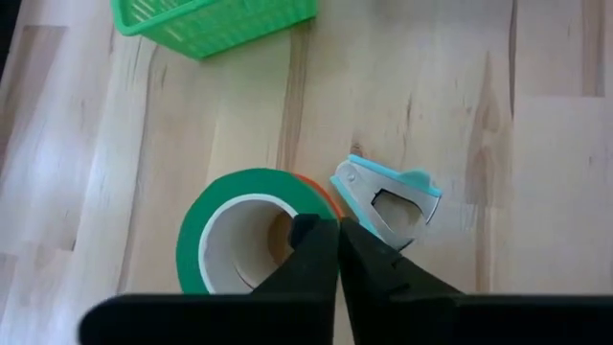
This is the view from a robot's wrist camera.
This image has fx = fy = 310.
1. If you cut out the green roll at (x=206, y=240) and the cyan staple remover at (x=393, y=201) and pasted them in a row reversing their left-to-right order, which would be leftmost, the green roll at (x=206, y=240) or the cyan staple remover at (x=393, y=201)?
the cyan staple remover
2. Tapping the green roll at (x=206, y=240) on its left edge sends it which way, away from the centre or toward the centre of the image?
toward the centre
